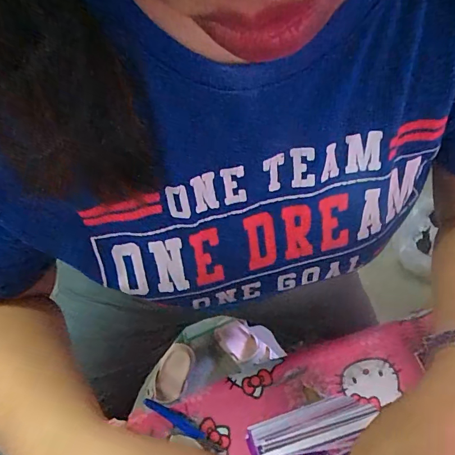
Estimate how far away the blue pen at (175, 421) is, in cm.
52.3
